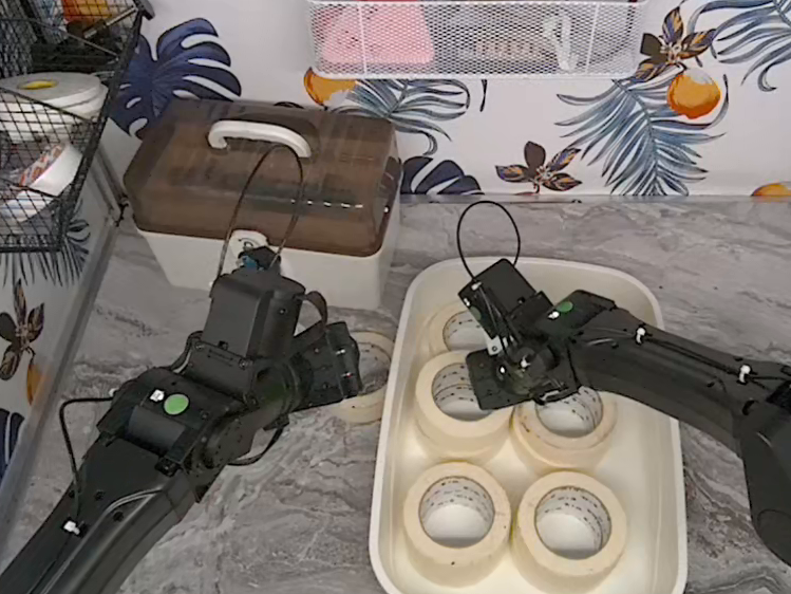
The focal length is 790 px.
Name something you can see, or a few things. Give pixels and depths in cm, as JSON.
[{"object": "white item in basket", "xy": [49, 118], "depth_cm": 81.9}, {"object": "pink triangular item", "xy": [384, 28], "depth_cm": 88.6}]
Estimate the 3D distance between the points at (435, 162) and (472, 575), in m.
0.62
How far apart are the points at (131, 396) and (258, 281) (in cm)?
12.0
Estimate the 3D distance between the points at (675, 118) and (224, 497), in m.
0.80
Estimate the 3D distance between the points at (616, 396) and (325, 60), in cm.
52.0
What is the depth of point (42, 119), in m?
0.82
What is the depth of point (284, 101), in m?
1.14
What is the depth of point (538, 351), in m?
0.69
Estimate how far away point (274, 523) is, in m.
0.91
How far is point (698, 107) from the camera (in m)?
1.14
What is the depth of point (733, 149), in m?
1.19
